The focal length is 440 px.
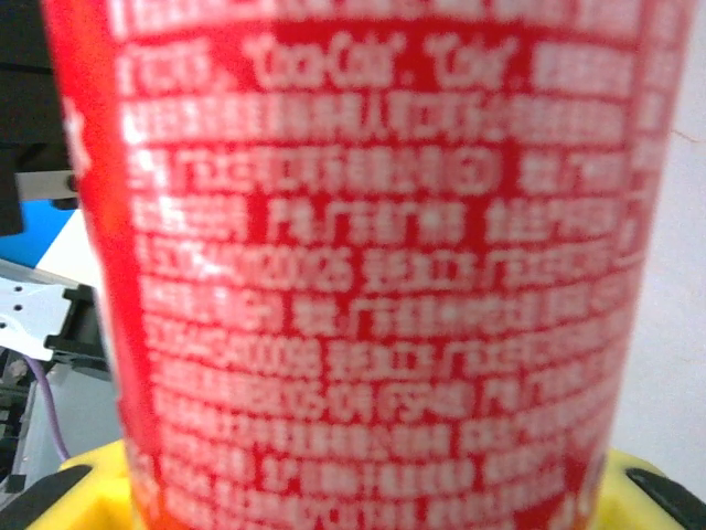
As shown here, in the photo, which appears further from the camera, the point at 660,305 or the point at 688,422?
the point at 660,305

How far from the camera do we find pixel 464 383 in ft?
0.170

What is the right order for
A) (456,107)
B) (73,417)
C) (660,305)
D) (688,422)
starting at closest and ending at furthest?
1. (456,107)
2. (688,422)
3. (660,305)
4. (73,417)

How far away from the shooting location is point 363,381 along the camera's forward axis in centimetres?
5.0

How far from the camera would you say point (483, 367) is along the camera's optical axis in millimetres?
52

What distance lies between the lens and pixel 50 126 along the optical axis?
12.7cm

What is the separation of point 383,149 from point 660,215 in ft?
0.862

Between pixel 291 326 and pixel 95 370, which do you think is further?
pixel 95 370

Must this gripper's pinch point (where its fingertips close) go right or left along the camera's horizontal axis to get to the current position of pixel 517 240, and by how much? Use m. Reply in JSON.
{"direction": "right", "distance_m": 0.018}

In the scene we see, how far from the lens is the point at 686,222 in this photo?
0.234 metres

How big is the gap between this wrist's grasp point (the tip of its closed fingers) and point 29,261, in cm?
75.6

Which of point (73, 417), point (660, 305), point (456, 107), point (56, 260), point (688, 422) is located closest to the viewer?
point (456, 107)

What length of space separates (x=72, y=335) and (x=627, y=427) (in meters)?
0.431

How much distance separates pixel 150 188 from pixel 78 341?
1.365 ft

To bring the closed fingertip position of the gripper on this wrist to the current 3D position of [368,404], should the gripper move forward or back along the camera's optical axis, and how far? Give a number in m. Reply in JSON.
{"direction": "back", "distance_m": 0.043}

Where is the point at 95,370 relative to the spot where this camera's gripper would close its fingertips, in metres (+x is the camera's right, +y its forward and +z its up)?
(-0.247, 0.319, -0.067)

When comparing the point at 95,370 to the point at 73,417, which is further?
the point at 73,417

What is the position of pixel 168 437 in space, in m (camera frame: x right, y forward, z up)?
(-0.024, 0.056, -0.022)

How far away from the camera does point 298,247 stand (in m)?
0.048

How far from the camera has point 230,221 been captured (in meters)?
0.049

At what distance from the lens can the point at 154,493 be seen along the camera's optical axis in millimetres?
57

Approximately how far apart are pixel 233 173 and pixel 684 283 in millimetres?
259

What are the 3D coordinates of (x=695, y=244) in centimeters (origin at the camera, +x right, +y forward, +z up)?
(18.3, 22.8, 1.1)

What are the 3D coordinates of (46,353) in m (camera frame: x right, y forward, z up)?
(-0.274, 0.387, -0.080)

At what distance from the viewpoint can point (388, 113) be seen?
4.6cm

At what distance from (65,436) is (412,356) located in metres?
0.677

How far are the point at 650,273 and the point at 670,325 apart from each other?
1.20 inches
